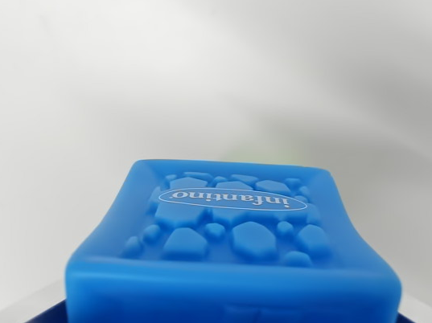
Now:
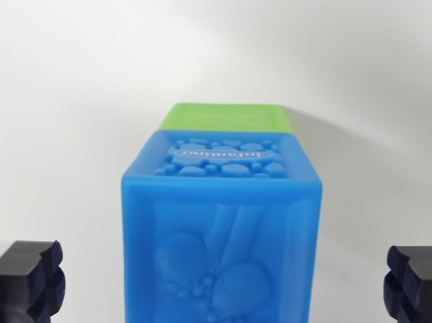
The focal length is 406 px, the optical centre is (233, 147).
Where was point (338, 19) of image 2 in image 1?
[367, 97]
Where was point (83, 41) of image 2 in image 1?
[132, 112]
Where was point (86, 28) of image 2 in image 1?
[136, 100]
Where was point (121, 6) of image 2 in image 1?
[169, 82]
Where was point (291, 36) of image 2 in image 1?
[324, 110]
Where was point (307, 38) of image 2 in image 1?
[338, 112]
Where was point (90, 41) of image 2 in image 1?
[139, 112]
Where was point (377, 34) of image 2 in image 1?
[403, 111]
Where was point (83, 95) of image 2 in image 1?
[130, 158]
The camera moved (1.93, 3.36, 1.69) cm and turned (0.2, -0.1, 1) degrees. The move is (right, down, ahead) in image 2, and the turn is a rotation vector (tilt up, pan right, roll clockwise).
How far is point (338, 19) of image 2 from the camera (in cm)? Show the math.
Match in image 1: (367, 97)
Lens distortion: small
With the camera's turn undone = (367, 97) rotated by (-0.2, 0.1, -1) degrees = (367, 96)
Shift in y = 96 - 19 = 77 px
Pixels from centre = 96 - 147 = -51 px
Depth = (focal length * move down - pixels from centre * move ahead) / shift = (406 * 3.36 - (-51) * 1.69) / 77 = (1364.16 - (-86.19)) / 77 = 1450.35 / 77 = 18.8 cm
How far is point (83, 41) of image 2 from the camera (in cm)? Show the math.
Match in image 1: (132, 112)
Lens distortion: small
With the camera's turn undone = (132, 112) rotated by (-0.2, 0.1, -1) degrees = (132, 115)
Shift in y = 115 - 41 = 74 px
Pixels from centre = 115 - 147 = -32 px
Depth = (focal length * move down - pixels from centre * move ahead) / shift = (406 * 3.36 - (-32) * 1.69) / 74 = (1364.16 - (-54.08)) / 74 = 1418.24 / 74 = 19.2 cm
